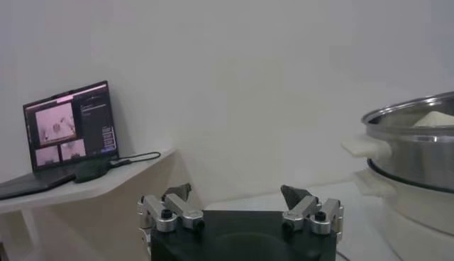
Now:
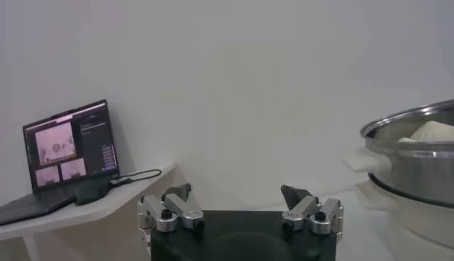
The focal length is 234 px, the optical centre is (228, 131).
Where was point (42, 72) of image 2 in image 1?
[43, 51]
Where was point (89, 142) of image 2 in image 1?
[89, 123]
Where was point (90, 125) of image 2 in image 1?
[90, 107]
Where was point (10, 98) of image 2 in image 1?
[10, 76]
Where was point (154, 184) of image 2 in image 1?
[154, 166]
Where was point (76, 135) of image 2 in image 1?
[77, 115]
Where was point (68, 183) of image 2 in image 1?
[67, 163]
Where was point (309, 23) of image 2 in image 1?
[316, 10]
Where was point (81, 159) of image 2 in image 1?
[81, 140]
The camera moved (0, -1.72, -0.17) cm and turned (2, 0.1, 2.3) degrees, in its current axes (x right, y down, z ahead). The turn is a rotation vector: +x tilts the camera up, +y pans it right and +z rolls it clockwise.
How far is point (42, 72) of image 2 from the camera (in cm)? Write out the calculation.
Match in image 1: (43, 51)
Lens distortion: small
Without the rotation = (43, 51) rotated by (-2, -0.1, -2.3) degrees = (41, 67)
Shift in y = 67 - 72 = -5 px, too small to triangulate
Depth by eye ≈ 86.0 cm
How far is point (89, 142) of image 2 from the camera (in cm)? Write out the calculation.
Match in image 1: (89, 123)
Lens distortion: small
Without the rotation = (89, 123) rotated by (-2, -0.1, -2.3) degrees = (88, 137)
Shift in y = 137 - 142 = -5 px, too small to triangulate
Depth by eye ≈ 79.5 cm
